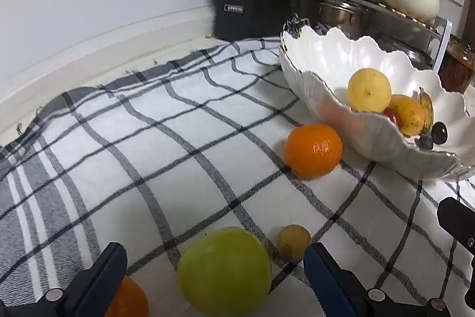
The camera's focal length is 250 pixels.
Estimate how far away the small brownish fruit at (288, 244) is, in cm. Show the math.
Physical span ≈ 2.3 cm
Edge pixels: (281, 258), (301, 225)
Span in pixels = √((301 - 281)² + (258 - 225)²) = 39 px
Depth = focal length × physical span / span in pixels = 250 × 2.3 / 39 = 14.7 cm
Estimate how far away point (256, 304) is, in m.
0.110
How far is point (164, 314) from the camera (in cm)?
12.7
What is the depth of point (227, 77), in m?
0.307
